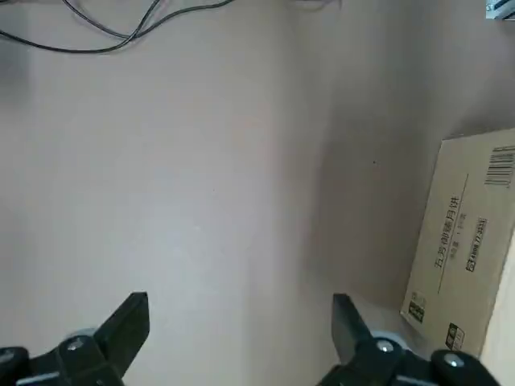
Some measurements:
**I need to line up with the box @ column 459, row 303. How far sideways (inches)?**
Roughly 11.5 in to the right.

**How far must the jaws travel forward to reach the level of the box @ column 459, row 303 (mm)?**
282 mm from the fingertips.

